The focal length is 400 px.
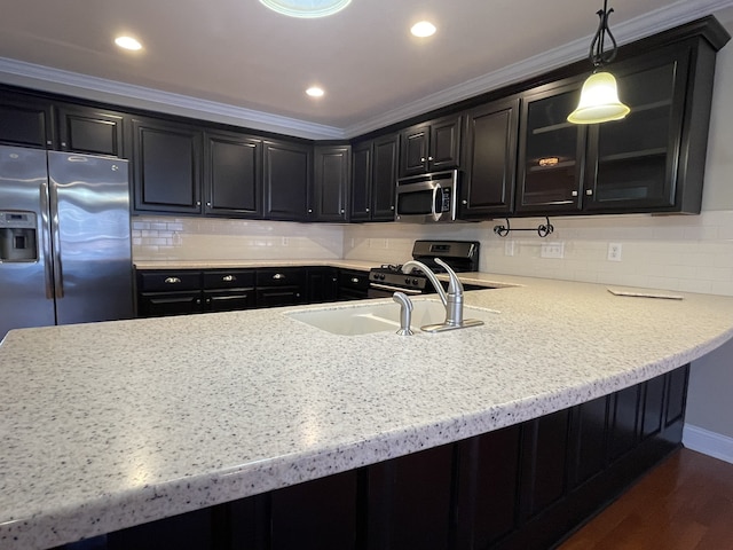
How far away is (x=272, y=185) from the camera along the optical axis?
13.1 ft

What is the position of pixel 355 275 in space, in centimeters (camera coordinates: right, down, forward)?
(-10, 1, 368)

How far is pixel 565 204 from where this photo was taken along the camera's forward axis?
2.40 metres

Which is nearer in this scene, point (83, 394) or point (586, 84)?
point (83, 394)

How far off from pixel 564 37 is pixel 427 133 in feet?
3.76

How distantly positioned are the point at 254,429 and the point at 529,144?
8.59 ft

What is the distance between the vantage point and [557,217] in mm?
2736

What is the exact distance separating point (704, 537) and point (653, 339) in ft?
3.92

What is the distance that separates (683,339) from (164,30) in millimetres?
2968

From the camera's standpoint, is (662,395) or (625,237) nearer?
(662,395)

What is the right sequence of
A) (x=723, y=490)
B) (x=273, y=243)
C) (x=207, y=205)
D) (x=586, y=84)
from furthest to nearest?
1. (x=273, y=243)
2. (x=207, y=205)
3. (x=723, y=490)
4. (x=586, y=84)

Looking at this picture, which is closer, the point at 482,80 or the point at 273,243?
the point at 482,80

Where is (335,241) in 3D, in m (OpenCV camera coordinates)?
(-0.38, -0.41, 4.80)

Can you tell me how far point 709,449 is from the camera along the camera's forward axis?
2.17 m

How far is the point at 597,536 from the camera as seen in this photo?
1.55 meters

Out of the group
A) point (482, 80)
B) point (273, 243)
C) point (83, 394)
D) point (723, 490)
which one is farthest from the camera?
point (273, 243)

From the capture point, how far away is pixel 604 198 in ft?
7.38

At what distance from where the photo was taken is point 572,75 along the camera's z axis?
2.35 metres

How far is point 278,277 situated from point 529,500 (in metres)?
2.89

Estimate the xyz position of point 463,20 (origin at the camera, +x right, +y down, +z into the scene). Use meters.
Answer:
(0.55, -1.45, 2.26)

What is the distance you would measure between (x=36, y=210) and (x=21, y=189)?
15cm

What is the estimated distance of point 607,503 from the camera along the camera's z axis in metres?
1.68

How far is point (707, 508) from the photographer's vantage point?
69.3 inches
